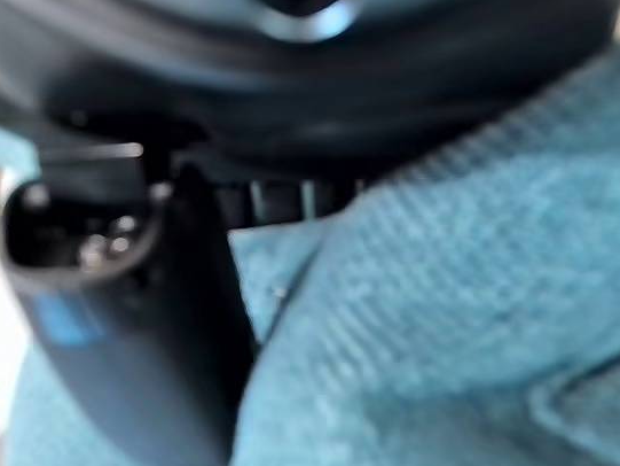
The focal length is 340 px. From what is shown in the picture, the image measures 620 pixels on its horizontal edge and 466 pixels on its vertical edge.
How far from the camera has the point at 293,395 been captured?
6.0 centimetres

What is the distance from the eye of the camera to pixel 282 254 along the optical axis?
104mm

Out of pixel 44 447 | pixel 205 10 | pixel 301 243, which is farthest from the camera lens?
pixel 301 243

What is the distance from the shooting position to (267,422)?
6.4 centimetres

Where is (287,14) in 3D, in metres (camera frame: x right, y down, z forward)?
(-0.003, -0.028, 0.047)

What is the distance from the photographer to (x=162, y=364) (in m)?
0.064

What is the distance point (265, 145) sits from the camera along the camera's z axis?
64 millimetres

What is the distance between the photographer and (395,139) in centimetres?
6.2

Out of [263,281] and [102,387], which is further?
[263,281]

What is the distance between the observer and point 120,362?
62 millimetres

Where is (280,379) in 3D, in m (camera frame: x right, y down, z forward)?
(-0.005, 0.027, 0.063)

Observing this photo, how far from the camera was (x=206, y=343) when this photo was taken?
0.224 ft

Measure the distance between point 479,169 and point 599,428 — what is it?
44 millimetres

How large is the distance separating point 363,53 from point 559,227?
40 mm

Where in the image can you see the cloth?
[440, 303]

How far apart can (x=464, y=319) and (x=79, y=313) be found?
0.061 m

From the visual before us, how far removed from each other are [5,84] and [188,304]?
43mm

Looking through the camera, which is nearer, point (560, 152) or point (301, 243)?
point (560, 152)
